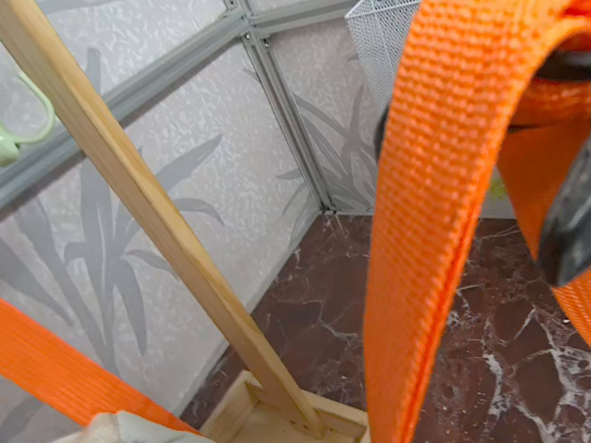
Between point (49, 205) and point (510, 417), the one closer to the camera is point (510, 417).
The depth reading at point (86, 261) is 27.1 in.
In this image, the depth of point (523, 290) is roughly 24.6 in.
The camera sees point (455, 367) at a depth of 23.0 in.
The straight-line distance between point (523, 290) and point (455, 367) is 6.1 in.
